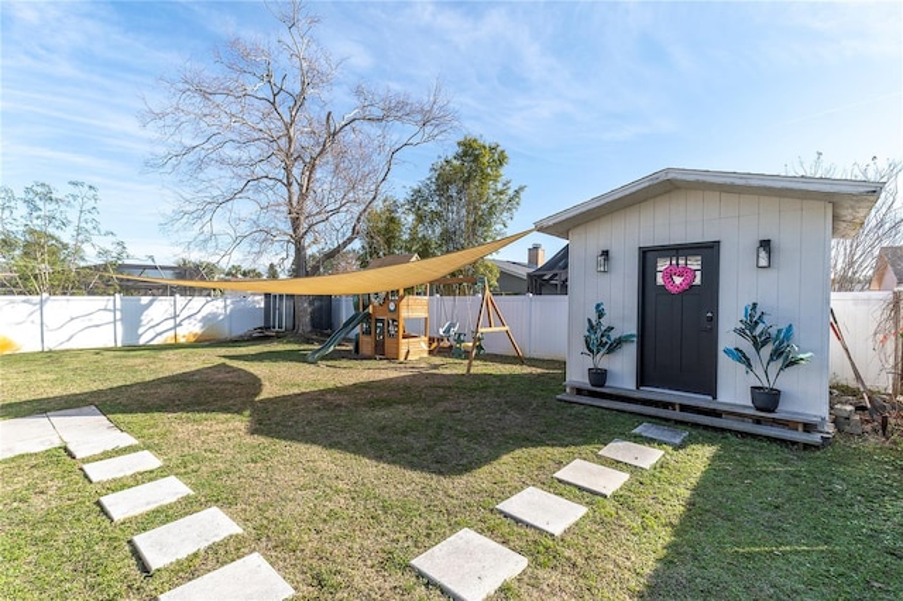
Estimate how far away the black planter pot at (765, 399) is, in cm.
389.1
